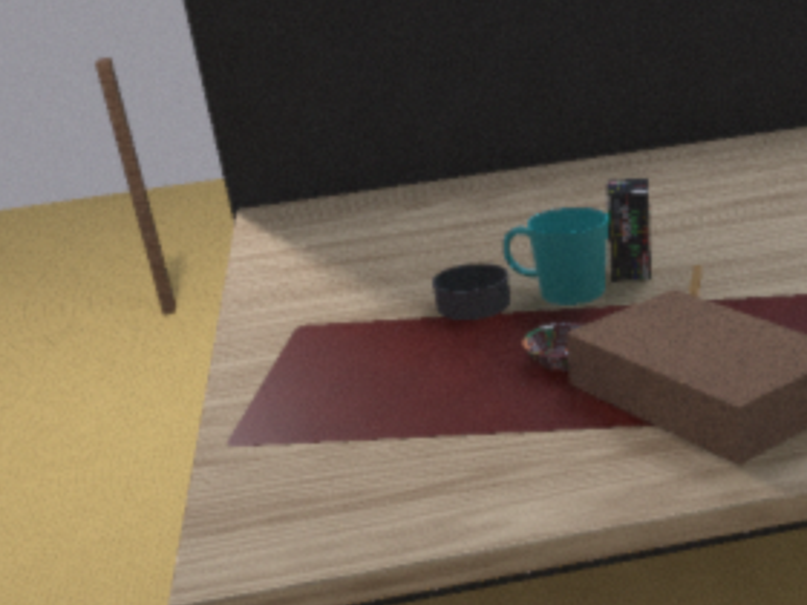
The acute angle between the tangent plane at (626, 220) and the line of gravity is 0 deg.
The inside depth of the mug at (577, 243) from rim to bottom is 8.9 centimeters.
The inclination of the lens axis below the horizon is 22 deg.
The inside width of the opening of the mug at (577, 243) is 9.6 centimeters.
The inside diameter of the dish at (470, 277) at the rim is 9.0 centimeters.
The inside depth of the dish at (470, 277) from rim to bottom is 3.2 centimeters.
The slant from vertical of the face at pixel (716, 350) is 90 deg.
